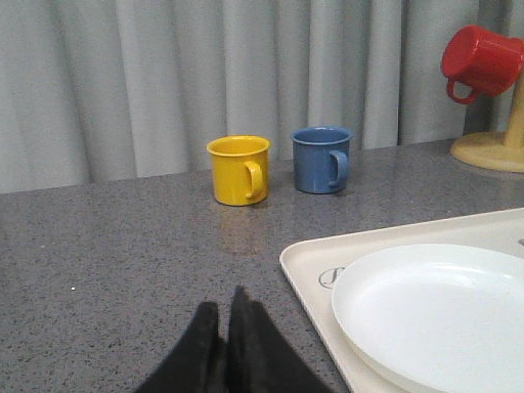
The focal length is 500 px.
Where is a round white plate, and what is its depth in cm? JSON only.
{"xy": [455, 322], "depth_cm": 37.9}
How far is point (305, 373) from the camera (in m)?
0.085
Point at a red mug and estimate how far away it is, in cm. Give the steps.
Location: (485, 60)
Edge pixels: (444, 56), (516, 79)
Apparent size = √((516 − 444)² + (79 − 56)²) = 76 px
Actual size ≈ 9.2 cm
Depth = focal length × actual size ÷ apparent size = 500 × 9.2 ÷ 76 = 60.5 cm
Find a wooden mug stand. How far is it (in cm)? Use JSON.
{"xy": [515, 150], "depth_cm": 69.6}
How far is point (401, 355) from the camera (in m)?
0.351
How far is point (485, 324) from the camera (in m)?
0.374
